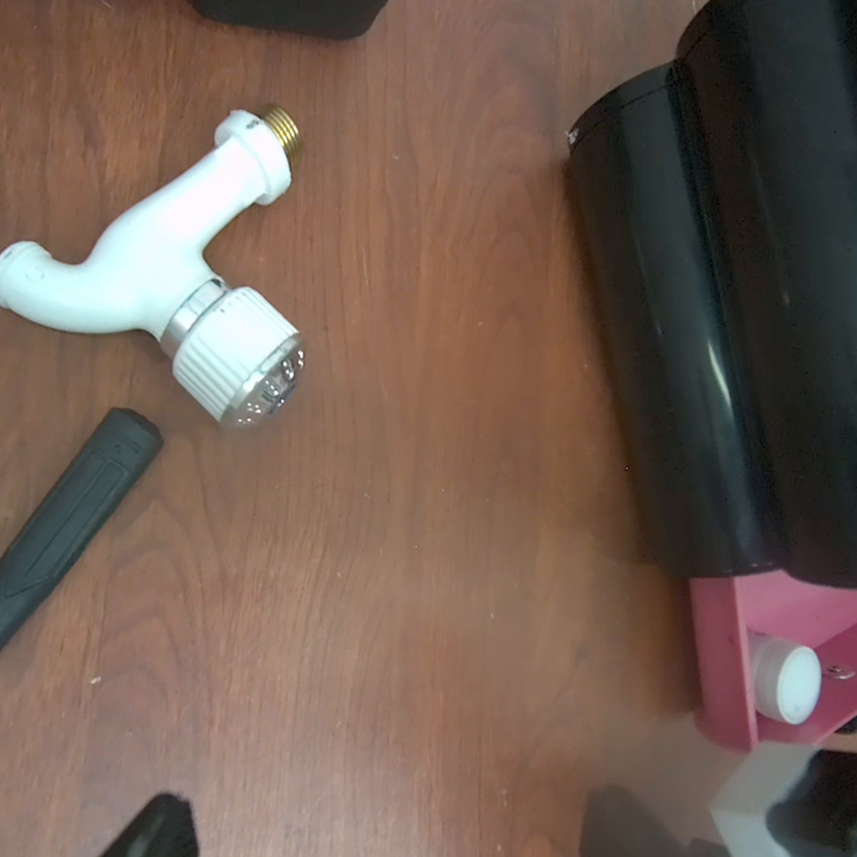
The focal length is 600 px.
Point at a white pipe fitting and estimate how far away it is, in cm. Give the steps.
Pixel: (144, 284)
Edge pixels: (137, 204), (265, 416)
Apparent size = √((265 - 137)² + (416 - 204)²) = 248 px
Real size ≈ 7.2 cm
Distance from the camera = focal length × real size / apparent size = 600 × 7.2 / 248 = 17.4 cm
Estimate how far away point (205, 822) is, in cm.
19.5
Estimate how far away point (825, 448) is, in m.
0.20
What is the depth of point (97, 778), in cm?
18.3
